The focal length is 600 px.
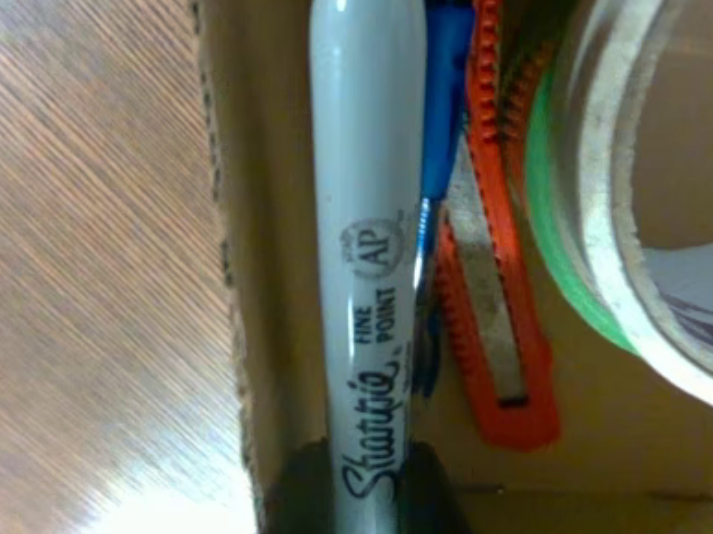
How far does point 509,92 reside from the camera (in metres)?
0.138

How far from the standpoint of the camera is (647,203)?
152 millimetres

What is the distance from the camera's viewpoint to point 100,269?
0.588ft

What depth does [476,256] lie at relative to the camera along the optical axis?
15.9cm

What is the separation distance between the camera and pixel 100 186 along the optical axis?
0.168m

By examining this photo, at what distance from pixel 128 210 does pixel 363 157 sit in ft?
0.406

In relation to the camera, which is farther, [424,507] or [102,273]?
[102,273]

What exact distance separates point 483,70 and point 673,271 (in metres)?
0.070

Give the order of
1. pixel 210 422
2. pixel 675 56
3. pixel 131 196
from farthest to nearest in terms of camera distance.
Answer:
pixel 210 422 > pixel 131 196 > pixel 675 56

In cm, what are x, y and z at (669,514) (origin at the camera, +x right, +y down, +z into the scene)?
(9.8, 7.7, 18.5)

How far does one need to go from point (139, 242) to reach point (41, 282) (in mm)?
37

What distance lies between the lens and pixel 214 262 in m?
0.173

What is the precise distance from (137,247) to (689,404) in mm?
169

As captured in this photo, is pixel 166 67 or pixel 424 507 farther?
pixel 166 67

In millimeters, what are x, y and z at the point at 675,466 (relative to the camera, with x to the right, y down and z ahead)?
(100, 63, 185)

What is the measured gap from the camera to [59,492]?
0.723 ft

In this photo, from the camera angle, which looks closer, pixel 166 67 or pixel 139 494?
pixel 166 67

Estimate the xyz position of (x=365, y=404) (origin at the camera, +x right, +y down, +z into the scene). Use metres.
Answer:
(0.001, 0.018, 0.078)

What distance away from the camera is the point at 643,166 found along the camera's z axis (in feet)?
0.488

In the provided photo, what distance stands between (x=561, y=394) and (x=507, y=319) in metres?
0.033

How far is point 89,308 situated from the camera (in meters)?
0.185

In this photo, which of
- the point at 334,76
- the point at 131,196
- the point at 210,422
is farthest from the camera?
the point at 210,422
